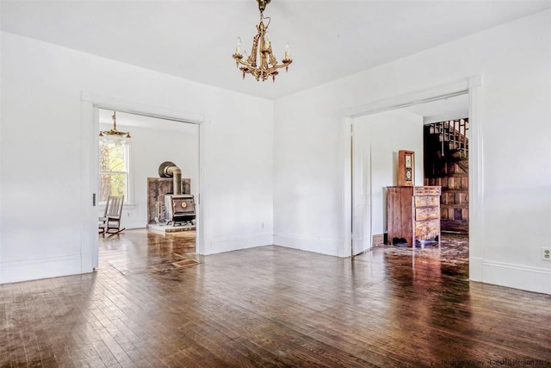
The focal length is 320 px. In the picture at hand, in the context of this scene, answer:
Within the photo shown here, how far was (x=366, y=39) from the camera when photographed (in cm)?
366

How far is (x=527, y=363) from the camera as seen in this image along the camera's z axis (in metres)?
1.85

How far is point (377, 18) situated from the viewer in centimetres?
322

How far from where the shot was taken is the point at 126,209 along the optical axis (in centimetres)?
854

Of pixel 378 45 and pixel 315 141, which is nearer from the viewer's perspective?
pixel 378 45

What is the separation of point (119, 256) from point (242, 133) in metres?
2.85

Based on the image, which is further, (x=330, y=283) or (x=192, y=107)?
(x=192, y=107)

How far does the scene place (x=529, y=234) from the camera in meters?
3.22

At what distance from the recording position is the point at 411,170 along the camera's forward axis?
640 cm

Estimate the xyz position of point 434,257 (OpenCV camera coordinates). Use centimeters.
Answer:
(242, 112, 488)

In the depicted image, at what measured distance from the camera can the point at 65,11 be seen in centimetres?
313

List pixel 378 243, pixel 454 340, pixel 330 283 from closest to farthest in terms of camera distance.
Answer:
pixel 454 340, pixel 330 283, pixel 378 243

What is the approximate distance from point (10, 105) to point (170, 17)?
2083mm

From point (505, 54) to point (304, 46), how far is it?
2.16 meters

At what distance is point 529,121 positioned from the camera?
10.6 feet

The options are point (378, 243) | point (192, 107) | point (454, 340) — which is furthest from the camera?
point (378, 243)

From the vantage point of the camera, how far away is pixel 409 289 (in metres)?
3.29

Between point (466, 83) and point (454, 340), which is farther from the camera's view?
point (466, 83)

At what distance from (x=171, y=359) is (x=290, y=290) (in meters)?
1.59

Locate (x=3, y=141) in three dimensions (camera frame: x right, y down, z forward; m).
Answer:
(-2.99, -0.46, 3.52)

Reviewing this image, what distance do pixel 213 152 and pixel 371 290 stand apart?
3294mm

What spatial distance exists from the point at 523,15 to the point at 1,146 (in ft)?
18.6

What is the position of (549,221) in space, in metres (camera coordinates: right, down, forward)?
(2.67, 0.37, 3.11)
